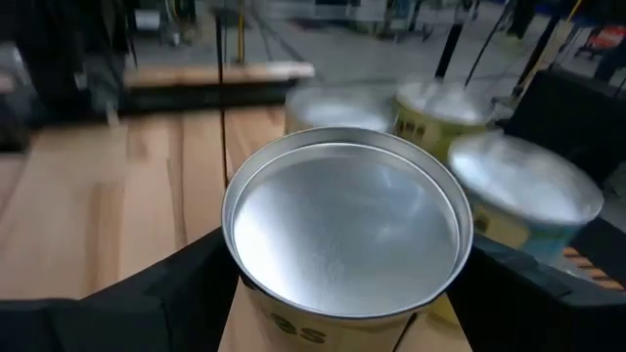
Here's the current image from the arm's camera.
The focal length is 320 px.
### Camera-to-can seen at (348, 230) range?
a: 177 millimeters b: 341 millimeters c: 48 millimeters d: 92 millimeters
d

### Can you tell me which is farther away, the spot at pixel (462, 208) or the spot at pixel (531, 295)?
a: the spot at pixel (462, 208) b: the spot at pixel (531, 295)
a

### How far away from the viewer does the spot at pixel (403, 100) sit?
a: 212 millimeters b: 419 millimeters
a

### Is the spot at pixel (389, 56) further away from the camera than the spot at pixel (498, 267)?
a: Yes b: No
a

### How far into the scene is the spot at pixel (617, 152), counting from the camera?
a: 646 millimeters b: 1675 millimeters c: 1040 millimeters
b

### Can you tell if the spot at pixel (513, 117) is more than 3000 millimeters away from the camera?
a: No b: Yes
a

